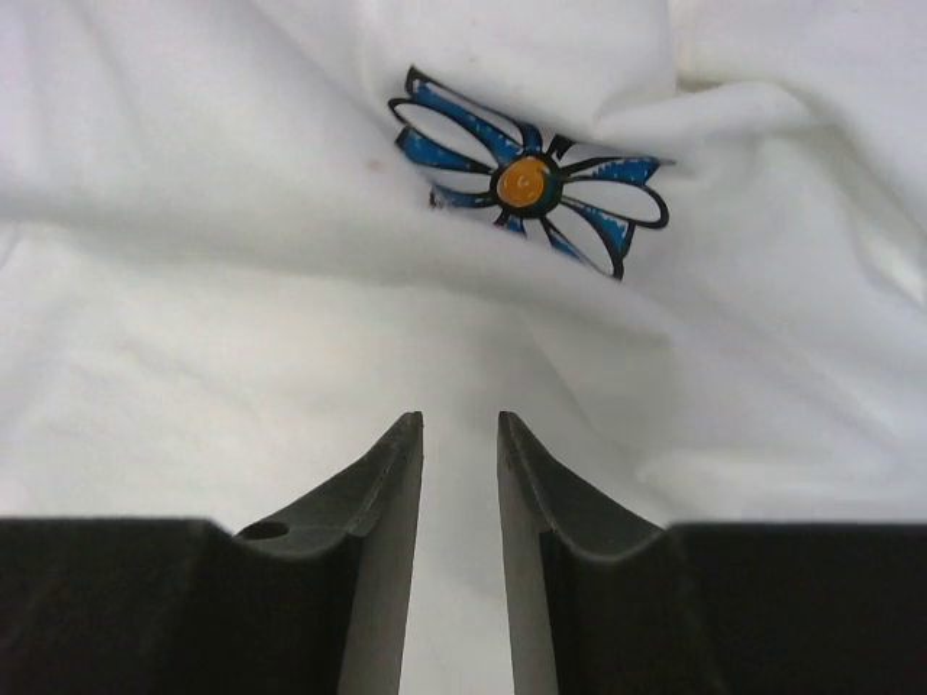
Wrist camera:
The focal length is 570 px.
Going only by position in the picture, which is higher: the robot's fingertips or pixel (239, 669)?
In the picture, the robot's fingertips appear higher than pixel (239, 669).

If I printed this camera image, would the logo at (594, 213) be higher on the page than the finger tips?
Yes.

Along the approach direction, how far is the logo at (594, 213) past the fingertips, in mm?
Approx. 52 mm.

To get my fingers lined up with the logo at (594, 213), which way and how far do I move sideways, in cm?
4 cm to the right or so.

